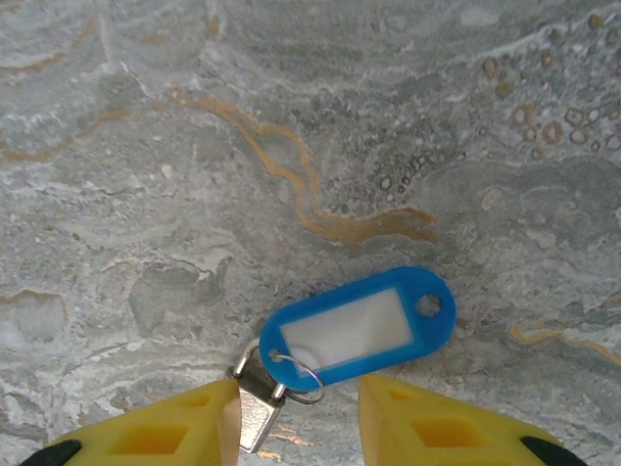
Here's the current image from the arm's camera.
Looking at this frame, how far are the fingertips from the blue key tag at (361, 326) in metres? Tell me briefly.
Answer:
Roughly 0.022 m.
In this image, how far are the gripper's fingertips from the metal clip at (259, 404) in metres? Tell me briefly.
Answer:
0.019 m from the fingertips.
